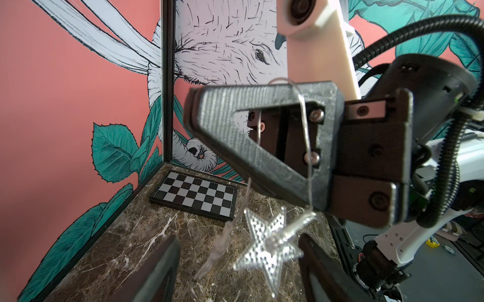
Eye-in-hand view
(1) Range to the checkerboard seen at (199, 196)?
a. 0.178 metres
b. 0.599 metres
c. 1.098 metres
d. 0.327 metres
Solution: b
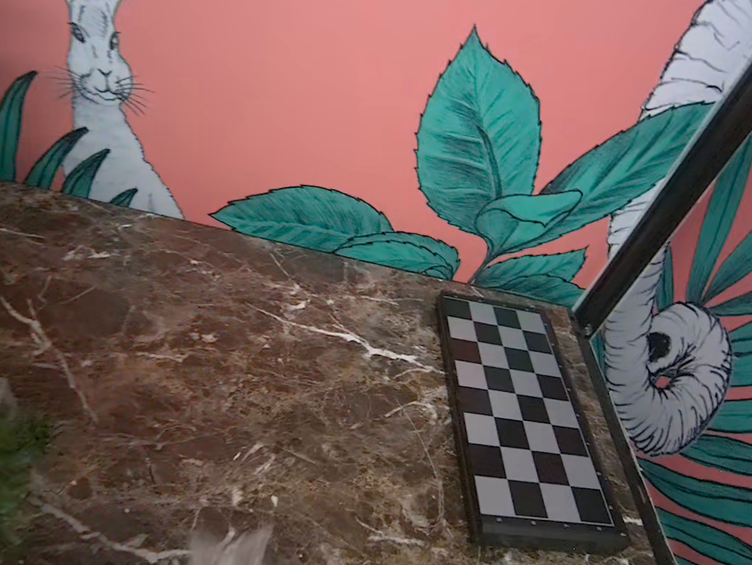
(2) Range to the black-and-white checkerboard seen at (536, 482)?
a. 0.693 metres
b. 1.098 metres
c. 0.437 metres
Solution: c
